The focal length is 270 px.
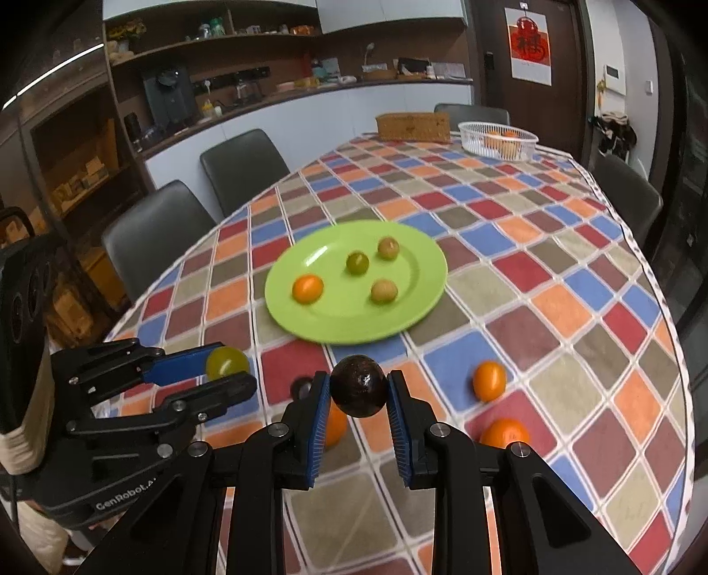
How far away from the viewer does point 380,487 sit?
0.566ft

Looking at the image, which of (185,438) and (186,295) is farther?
(186,295)

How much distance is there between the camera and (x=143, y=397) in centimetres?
25.1

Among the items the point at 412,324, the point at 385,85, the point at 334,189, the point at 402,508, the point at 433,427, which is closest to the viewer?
the point at 433,427

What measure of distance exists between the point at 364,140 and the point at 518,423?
3.378 feet

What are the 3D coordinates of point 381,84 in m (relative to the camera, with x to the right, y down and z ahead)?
(0.167, -1.555, 1.464)

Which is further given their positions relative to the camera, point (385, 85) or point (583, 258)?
point (385, 85)

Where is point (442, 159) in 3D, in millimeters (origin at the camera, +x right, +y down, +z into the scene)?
(230, -394, 641)

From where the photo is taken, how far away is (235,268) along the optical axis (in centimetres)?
40.6

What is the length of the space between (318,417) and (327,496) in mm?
138

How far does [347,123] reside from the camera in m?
1.68

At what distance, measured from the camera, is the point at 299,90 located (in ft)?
4.68

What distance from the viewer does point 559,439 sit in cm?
16.4

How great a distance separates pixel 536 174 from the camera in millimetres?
544

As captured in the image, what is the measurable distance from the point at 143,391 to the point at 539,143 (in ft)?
8.67

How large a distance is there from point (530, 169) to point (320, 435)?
31.34 inches

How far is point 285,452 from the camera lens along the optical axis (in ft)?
0.23

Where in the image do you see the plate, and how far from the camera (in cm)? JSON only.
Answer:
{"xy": [421, 305], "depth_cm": 26.9}
